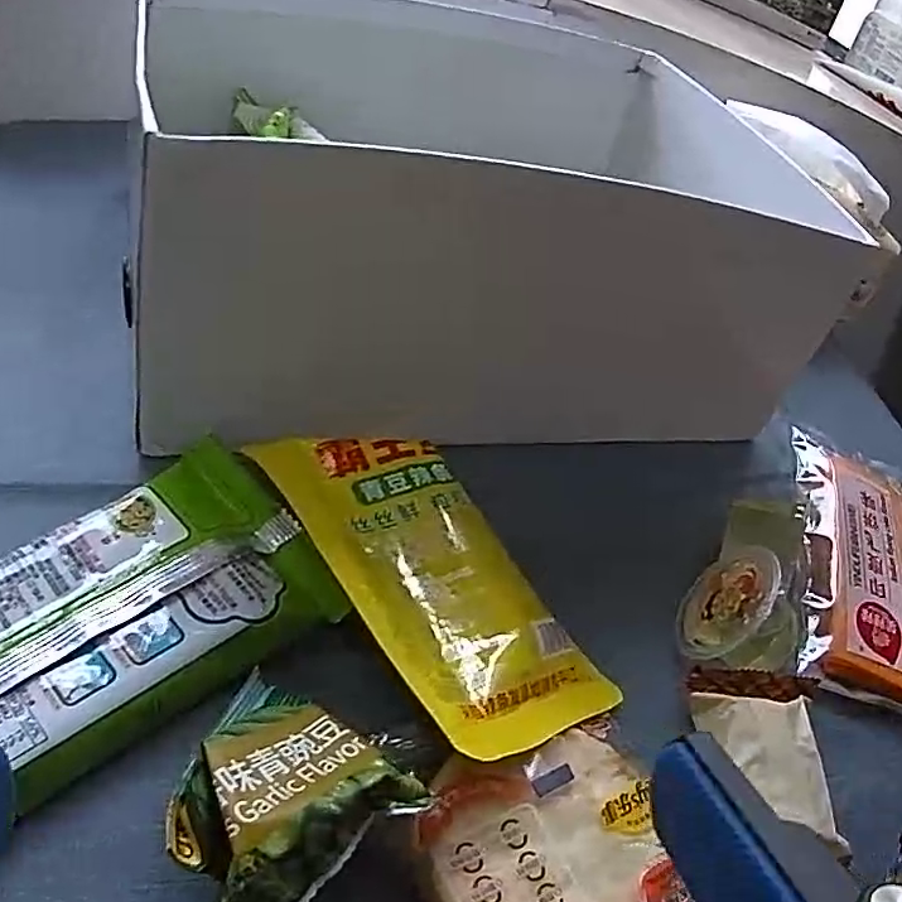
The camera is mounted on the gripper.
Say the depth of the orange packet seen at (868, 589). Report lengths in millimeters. The depth is 273 mm.
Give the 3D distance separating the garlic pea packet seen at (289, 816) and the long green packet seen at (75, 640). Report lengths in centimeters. I get 8 cm.
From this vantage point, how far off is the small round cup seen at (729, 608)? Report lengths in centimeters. The camera is 24 cm from the small round cup seen at (729, 608).
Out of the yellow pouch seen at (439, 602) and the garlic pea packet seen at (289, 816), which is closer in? The garlic pea packet is closest.
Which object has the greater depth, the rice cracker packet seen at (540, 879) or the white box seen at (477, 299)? The white box.
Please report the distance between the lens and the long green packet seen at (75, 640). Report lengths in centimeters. 20 cm.
